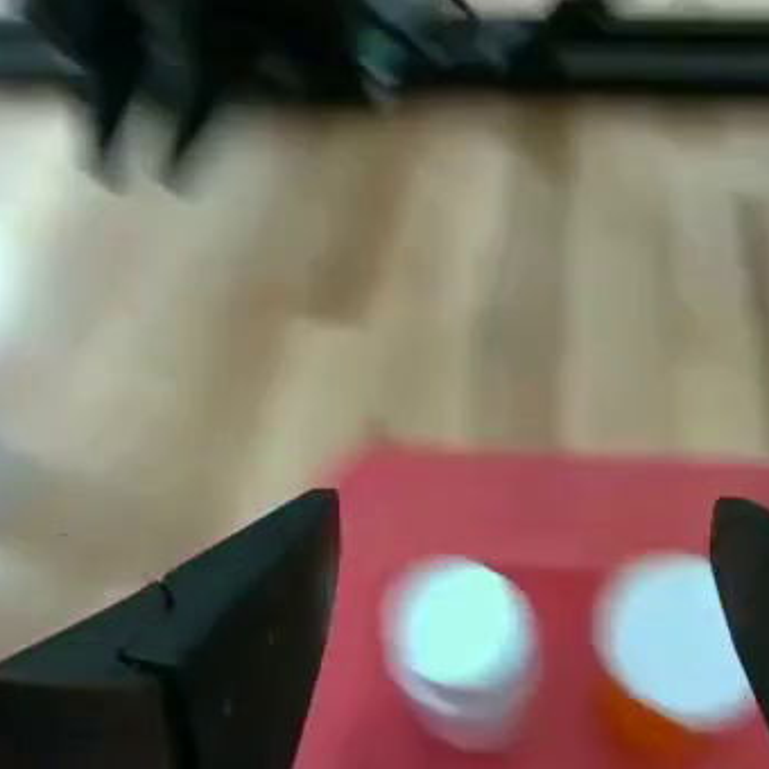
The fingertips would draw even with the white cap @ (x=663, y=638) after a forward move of 7.0 cm.
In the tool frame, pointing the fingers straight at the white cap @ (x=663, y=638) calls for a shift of 4.2 cm right and 7.2 cm down.
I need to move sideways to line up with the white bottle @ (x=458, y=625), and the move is 1.4 cm left.
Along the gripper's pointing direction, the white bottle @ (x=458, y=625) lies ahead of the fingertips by 7.6 cm.
